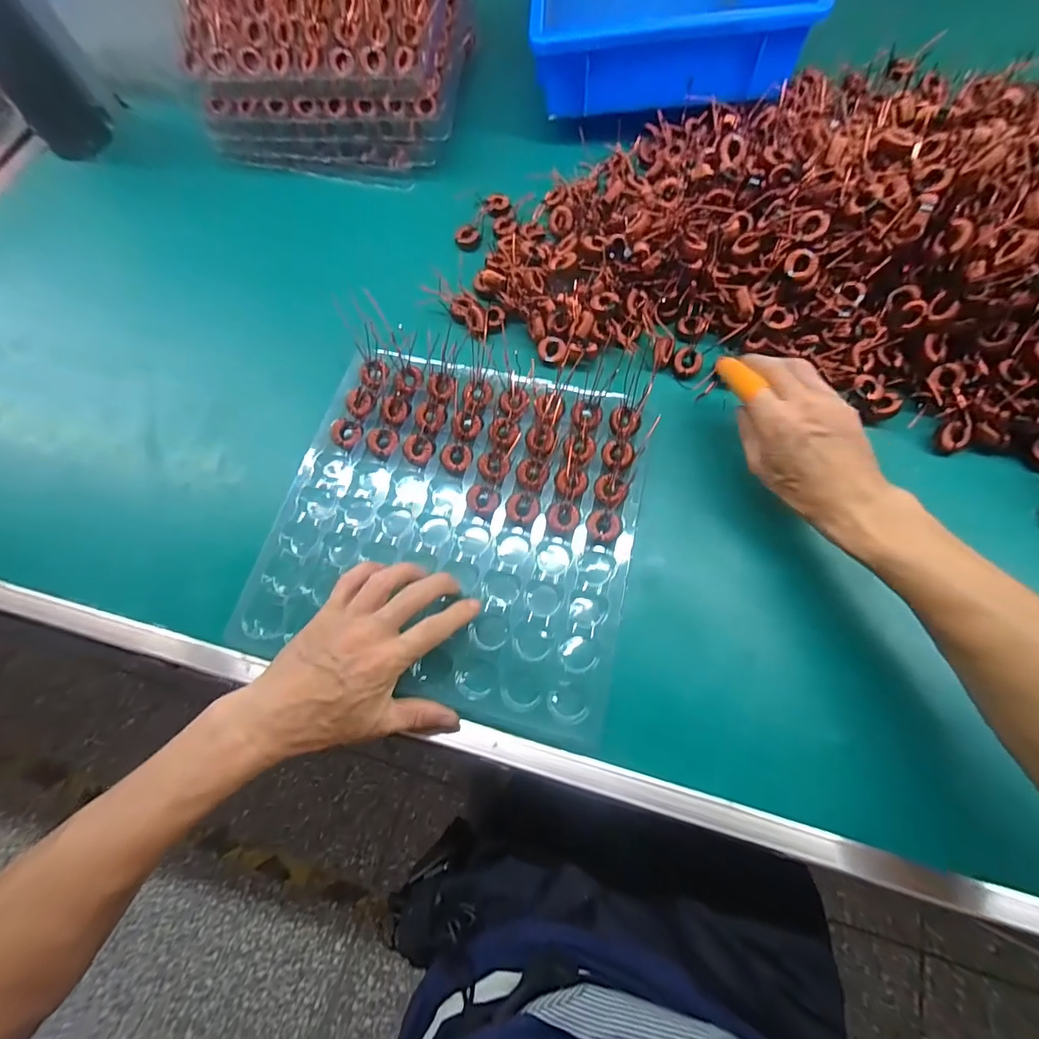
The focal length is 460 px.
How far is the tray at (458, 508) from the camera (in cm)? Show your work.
Endpoints: (245, 582), (609, 690)
True size ≈ 31.5 cm
Size in pixels = sqrt((609 - 245)^2 + (690 - 582)^2) = 380 px
Depth = focal length * true size / size in pixels = 460 * 31.5 / 380 = 38.1 cm
